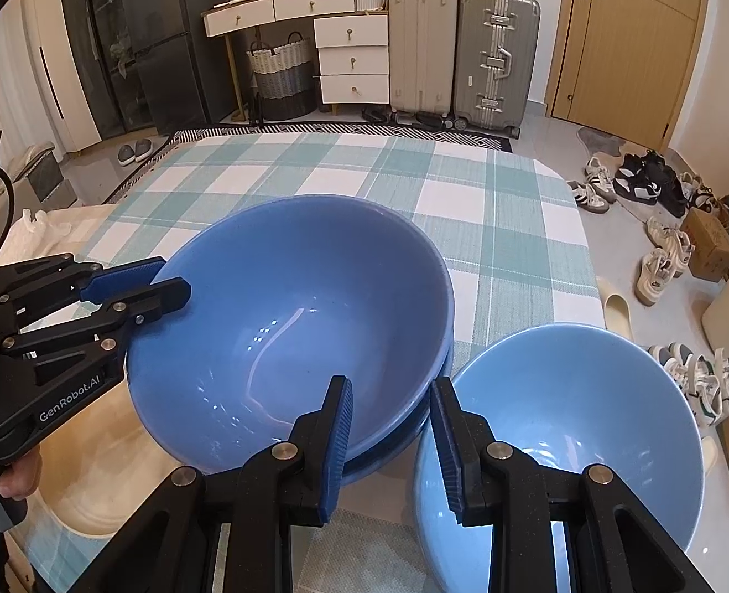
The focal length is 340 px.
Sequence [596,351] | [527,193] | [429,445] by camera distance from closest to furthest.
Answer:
[429,445], [596,351], [527,193]

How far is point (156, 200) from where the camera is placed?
0.500 m

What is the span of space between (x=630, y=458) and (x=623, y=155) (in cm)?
233.1

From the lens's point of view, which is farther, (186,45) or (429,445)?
(186,45)

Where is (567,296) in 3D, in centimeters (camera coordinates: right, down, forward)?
(21.9, -0.1, 32.1)

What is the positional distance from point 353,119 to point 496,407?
1990 millimetres

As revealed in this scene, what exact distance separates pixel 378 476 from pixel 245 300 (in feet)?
0.540

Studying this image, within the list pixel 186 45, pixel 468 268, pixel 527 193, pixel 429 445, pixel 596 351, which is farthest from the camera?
pixel 186 45

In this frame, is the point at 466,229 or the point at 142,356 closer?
the point at 142,356

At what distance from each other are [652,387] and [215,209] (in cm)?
54.2

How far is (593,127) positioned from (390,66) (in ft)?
5.208

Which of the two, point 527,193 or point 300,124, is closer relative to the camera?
point 527,193

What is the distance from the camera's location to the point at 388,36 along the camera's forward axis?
1387 mm

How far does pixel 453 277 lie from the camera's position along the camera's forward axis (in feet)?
1.132

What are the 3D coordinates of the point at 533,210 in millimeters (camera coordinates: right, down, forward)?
(230, -120, 414)

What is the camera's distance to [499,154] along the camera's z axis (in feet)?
1.683

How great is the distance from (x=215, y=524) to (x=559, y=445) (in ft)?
0.757

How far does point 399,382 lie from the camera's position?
0.588ft

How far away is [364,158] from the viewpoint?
511mm

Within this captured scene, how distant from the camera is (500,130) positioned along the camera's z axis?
5.381 ft

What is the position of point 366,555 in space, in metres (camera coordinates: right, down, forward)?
(-0.002, 0.188, 0.196)

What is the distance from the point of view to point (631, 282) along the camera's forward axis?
96.1cm

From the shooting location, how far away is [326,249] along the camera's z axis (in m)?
0.235
